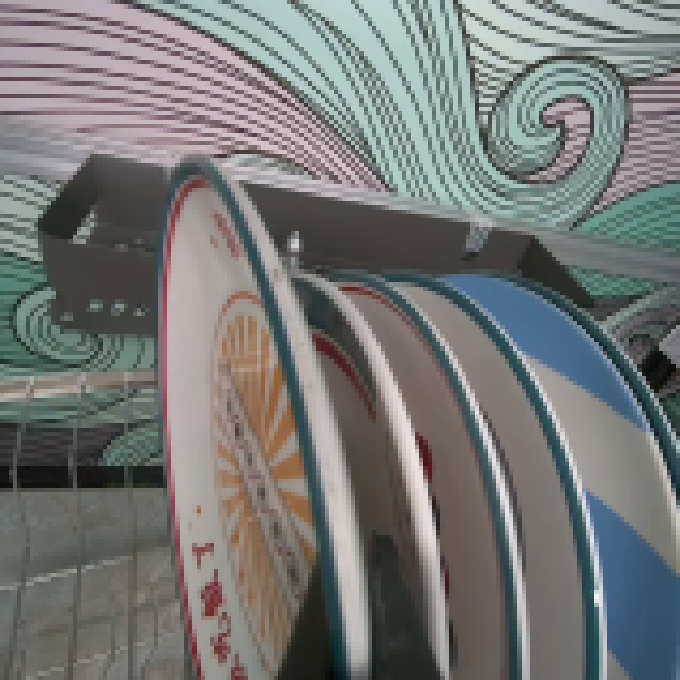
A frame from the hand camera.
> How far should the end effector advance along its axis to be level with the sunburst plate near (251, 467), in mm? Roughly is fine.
Estimated 58 mm.
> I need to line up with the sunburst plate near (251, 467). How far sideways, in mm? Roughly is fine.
Around 38 mm to the left.
